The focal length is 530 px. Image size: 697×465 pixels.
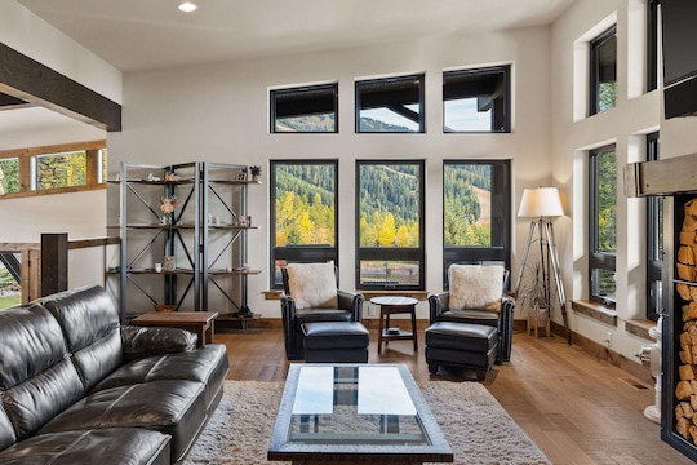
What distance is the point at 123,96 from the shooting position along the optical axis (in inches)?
255

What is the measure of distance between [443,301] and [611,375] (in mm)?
1548

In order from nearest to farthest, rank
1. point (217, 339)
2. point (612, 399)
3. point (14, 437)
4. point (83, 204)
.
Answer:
point (14, 437) → point (612, 399) → point (217, 339) → point (83, 204)

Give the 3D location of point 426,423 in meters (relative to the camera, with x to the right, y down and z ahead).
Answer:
(0.35, 0.86, 2.44)

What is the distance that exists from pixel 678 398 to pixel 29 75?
212 inches

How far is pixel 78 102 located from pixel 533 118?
5.19 meters

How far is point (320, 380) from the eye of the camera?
3.18 m

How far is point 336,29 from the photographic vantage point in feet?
18.7

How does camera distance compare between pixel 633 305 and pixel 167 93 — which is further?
pixel 167 93

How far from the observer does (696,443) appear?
123 inches

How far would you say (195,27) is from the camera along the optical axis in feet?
16.9

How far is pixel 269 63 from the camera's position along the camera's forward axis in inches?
256

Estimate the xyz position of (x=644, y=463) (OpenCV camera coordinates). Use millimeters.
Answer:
(1643, 1279, 3037)

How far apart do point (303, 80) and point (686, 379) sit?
16.4 ft

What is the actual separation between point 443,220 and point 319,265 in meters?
1.93

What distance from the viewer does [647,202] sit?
485 cm

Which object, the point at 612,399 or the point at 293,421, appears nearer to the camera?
the point at 293,421

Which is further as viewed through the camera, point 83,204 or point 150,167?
point 83,204

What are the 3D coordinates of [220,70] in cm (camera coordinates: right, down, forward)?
(-160, -201, 651)

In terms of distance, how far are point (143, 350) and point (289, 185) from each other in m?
3.56

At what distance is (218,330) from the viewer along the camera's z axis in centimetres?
642

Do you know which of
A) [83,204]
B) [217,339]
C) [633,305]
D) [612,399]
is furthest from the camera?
[83,204]

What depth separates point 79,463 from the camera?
1.91 m
